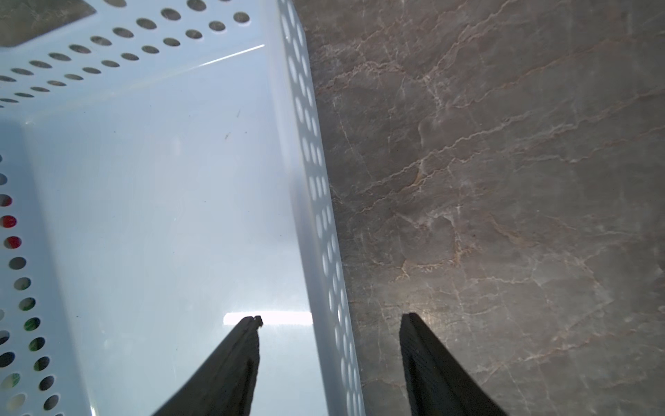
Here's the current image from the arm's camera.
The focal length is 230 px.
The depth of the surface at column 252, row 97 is 5.8 in.
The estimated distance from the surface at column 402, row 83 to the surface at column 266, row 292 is 5.9 in.
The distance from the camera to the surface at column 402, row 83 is 5.2 in.
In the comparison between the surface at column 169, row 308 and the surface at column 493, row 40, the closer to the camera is the surface at column 493, row 40.
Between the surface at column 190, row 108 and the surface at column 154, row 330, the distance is 6.3 in.
